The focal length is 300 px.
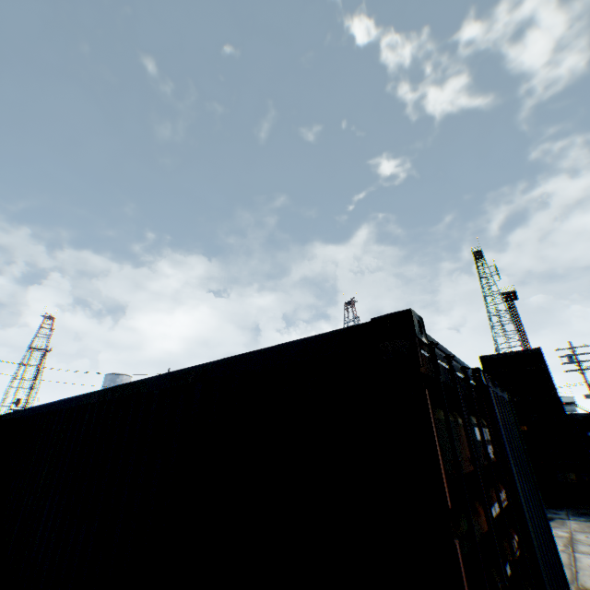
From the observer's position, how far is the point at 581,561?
19.2 feet

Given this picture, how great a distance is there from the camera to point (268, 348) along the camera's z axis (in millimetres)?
2658

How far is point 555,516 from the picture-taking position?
9.09m

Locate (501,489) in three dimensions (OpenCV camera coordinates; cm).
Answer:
(205, 193, 292)

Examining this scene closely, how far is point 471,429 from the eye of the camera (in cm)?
261

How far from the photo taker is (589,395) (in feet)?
126

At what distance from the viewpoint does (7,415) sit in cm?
812

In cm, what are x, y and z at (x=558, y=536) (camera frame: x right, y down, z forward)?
(656, 601, 735)

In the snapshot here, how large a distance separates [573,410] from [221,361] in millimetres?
55718

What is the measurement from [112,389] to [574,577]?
849cm

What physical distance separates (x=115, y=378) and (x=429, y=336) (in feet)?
190

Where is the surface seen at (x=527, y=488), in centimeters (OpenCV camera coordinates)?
(317, 263, 401)

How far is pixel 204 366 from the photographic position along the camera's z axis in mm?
3184

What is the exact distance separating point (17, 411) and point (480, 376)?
10361 millimetres

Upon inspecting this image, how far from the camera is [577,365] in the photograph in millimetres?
25828

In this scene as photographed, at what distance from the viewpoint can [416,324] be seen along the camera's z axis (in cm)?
190
